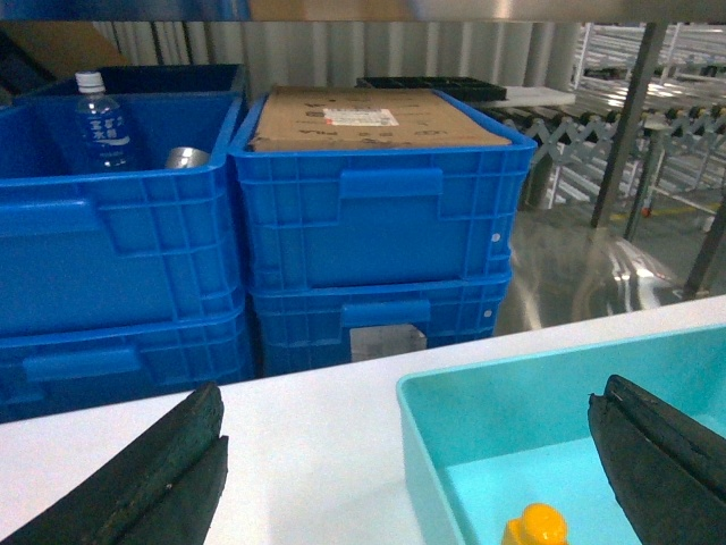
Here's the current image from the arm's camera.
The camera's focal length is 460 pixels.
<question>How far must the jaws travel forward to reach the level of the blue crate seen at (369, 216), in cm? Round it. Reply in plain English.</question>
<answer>Roughly 39 centimeters.</answer>
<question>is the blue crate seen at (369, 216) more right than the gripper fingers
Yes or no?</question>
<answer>No</answer>
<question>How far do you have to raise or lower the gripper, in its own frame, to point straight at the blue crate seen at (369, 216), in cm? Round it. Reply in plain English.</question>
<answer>Shift 12 centimeters down.</answer>
